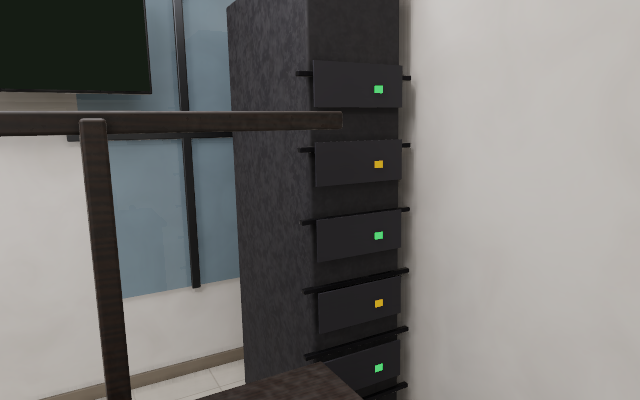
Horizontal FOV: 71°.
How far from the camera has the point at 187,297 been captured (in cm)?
302.0

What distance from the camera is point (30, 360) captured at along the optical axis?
261.4cm

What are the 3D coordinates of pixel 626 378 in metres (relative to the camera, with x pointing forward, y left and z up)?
(1.351, -0.926, -0.539)

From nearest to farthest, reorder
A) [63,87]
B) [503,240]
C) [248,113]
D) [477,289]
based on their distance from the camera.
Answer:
[248,113], [503,240], [477,289], [63,87]

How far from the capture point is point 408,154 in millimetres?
2130

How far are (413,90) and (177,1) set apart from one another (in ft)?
5.325

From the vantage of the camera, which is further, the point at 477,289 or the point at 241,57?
the point at 241,57

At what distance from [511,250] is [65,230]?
2399mm

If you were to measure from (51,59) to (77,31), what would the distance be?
19.3cm

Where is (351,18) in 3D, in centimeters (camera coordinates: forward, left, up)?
(185.1, -13.0, 75.1)

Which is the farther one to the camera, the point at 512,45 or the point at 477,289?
the point at 477,289

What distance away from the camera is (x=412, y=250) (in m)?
2.171

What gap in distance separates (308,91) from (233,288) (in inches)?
71.86

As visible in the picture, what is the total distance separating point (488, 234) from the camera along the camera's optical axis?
1.757m

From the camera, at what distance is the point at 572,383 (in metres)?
1.506

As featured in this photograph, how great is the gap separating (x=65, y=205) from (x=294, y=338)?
1.565 meters

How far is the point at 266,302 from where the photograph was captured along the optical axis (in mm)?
2438

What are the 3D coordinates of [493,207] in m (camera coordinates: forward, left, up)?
(1.724, -0.669, -0.029)

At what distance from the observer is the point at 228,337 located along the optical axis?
320.1cm

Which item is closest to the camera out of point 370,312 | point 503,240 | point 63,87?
point 503,240

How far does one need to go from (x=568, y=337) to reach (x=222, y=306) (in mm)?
2260

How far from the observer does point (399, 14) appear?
6.869 feet

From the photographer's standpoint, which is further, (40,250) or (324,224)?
(40,250)
